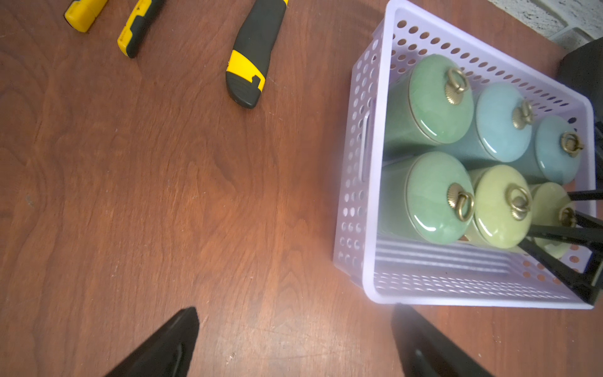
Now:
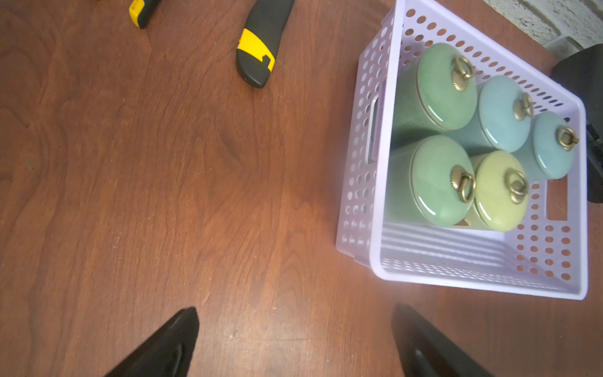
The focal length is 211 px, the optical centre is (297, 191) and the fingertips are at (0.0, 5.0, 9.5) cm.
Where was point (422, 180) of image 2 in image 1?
[417, 200]
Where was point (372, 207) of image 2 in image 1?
[364, 229]
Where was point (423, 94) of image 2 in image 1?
[416, 109]
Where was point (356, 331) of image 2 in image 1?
[357, 346]
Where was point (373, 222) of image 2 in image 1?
[366, 244]
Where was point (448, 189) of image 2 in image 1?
[444, 208]
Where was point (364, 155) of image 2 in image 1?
[358, 172]
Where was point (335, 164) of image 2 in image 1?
[331, 178]
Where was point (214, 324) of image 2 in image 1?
[213, 345]
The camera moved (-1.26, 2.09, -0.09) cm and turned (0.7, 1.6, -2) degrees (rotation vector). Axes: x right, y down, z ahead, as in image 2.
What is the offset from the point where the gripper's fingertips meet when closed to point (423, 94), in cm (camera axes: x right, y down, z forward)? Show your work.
In image 1: (416, 109)
Lens distortion: small
With the camera's turn undone = (416, 109) rotated by (-0.7, -1.6, 2) degrees = (411, 117)
Disparity in y = 117 - 94 = 23 px
Pixels from centre = 117 - 191 = -74 px
Depth = (focal length * move down - pixels from centre * move ahead) / disparity = (211 * 2.09 - (-74) * (-0.09)) / 23 = (440.99 - 6.66) / 23 = 434.33 / 23 = 18.9 cm
Right of the camera ~ 11.3 cm
Down from the camera ~ -8.2 cm
From the fingertips = (right, down, depth) - fingertips = (11.3, -8.2, 18.9) - (0.0, 5.0, 9.5) = (11.3, -13.2, 9.4) cm
Is that point where the fingertips would close? no
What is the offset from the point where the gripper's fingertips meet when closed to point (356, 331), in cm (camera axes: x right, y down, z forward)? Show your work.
In image 1: (357, 346)
Lens distortion: small, but non-square pixels can throw off triangulation
Estimated depth ~ 25.0 cm
Right of the camera ~ 7.0 cm
Down from the camera ~ 15.5 cm
From the fingertips = (right, down, depth) - fingertips = (7.0, 15.5, 25.0) - (0.0, 5.0, 9.5) = (7.0, 10.5, 15.5) cm
Is that point where the fingertips would close? no
